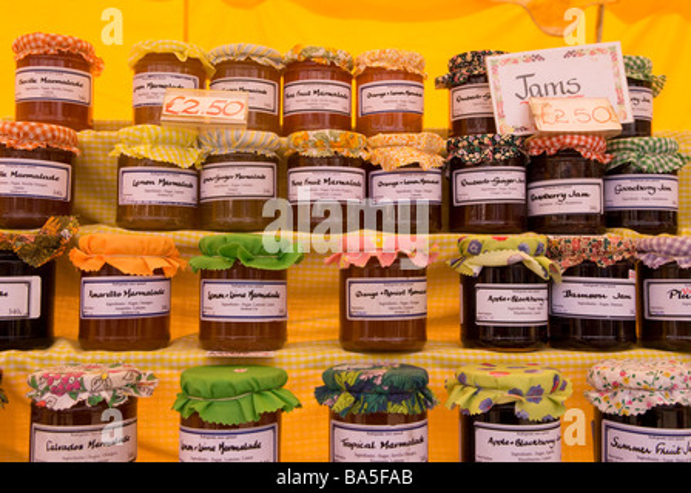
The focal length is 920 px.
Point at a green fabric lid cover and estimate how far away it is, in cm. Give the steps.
Position in the image: (233, 393)
Endpoints: (178, 395), (292, 393)
Size in the image = sqrt((292 - 178)^2 + (395 - 393)^2) = 114 px
Actual size: about 8.5 cm
Distance from the camera = focal length * actual size / size in the image = 920 * 8.5 / 114 = 68.6 cm
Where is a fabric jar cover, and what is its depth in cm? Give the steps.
Position in the image: (90, 385)
Endpoints: (30, 390), (158, 381)
Size in the image = sqrt((158 - 30)^2 + (390 - 381)^2) = 128 px
Actual size: about 9.5 cm
Distance from the camera = focal length * actual size / size in the image = 920 * 9.5 / 128 = 68.3 cm
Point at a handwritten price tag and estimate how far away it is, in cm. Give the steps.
Position in the image: (204, 108)
Endpoints: (164, 108), (246, 108)
Size in the image = 246 - 164 = 82 px
Actual size: about 7.2 cm
Distance from the camera = focal length * actual size / size in the image = 920 * 7.2 / 82 = 80.8 cm
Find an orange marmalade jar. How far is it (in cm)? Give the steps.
Position in the image: (54, 79)
Endpoints: (40, 33), (68, 127)
Size in the image = sqrt((68 - 40)^2 + (127 - 33)^2) = 98 px
Actual size: about 8.9 cm
Distance from the camera = focal length * actual size / size in the image = 920 * 8.9 / 98 = 83.6 cm
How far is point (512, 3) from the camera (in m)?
1.09
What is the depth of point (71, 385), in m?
0.67
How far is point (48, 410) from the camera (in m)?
0.68
